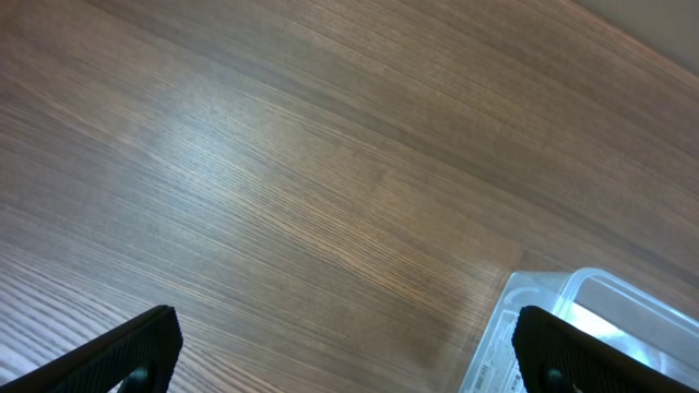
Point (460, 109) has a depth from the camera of 369 mm.
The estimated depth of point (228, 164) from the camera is 333 mm.
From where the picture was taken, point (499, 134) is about 371 mm away.
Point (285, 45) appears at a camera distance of 354 mm.
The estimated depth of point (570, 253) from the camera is 365 mm.
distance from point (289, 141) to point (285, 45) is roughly 99 mm
